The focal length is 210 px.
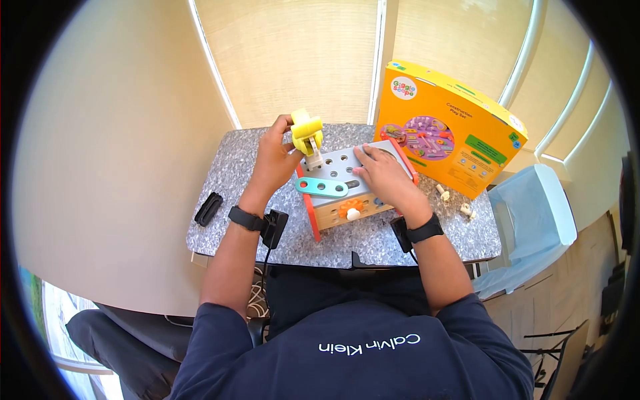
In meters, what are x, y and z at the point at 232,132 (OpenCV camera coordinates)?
(-0.355, -0.274, 0.703)

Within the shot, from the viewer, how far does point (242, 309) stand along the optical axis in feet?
1.039

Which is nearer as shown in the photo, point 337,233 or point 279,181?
point 279,181

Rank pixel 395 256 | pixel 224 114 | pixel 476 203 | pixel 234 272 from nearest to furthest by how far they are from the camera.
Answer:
pixel 234 272
pixel 395 256
pixel 476 203
pixel 224 114

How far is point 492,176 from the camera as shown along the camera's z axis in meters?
0.423

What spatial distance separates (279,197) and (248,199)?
254mm

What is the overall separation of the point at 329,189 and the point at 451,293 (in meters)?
0.300

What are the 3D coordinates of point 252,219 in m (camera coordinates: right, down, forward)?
(-0.114, 0.025, 0.311)

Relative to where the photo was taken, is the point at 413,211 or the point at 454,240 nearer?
the point at 413,211

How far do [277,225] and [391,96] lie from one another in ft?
1.305

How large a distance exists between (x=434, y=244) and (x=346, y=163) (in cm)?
23.9

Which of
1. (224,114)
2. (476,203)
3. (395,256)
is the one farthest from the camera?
(224,114)

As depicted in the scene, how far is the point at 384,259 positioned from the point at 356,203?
178 millimetres

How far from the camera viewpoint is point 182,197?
29.15 inches

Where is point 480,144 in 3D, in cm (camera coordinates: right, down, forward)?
(38.9, -14.7, 38.6)

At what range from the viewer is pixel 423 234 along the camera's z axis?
12.02 inches

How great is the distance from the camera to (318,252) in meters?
0.490

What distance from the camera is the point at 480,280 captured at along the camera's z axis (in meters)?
0.853

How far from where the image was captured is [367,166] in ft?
1.246

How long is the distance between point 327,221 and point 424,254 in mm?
210

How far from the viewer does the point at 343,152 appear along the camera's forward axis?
0.438 m

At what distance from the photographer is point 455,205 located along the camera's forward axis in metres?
0.530

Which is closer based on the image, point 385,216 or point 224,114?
point 385,216
